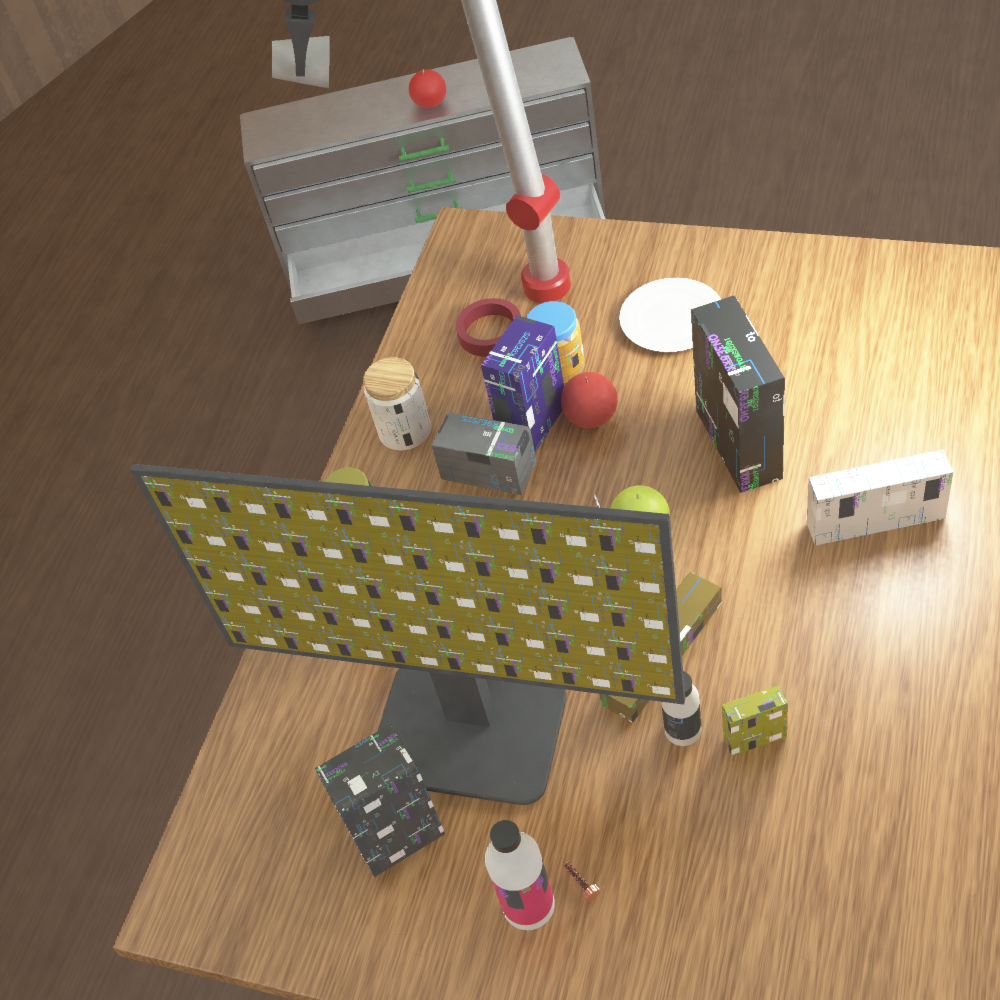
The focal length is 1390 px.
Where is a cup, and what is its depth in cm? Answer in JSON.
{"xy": [312, 62], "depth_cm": 201.9}
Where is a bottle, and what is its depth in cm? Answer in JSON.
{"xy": [519, 876], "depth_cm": 142.2}
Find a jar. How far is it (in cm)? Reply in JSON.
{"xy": [397, 403], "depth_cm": 190.3}
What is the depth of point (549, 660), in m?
1.50
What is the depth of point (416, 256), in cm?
302.1
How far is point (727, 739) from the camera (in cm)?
160.9
